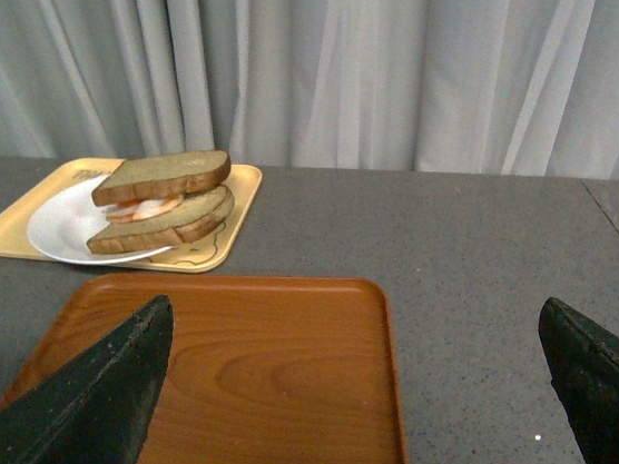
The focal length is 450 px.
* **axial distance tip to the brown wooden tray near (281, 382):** 165 mm
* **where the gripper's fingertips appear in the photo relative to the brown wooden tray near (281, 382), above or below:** above
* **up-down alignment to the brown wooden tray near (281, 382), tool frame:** 232 mm down
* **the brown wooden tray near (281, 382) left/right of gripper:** left
